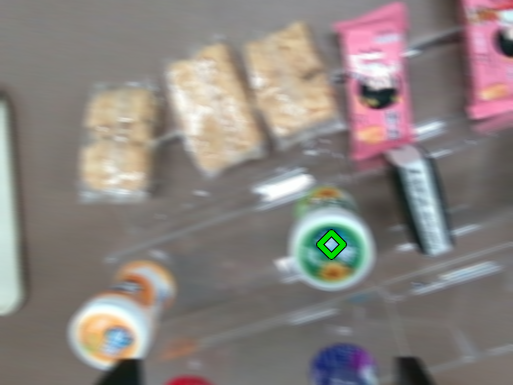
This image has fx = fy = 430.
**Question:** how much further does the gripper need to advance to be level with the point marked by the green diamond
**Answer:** 141 mm

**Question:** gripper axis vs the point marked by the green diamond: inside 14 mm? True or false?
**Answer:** false

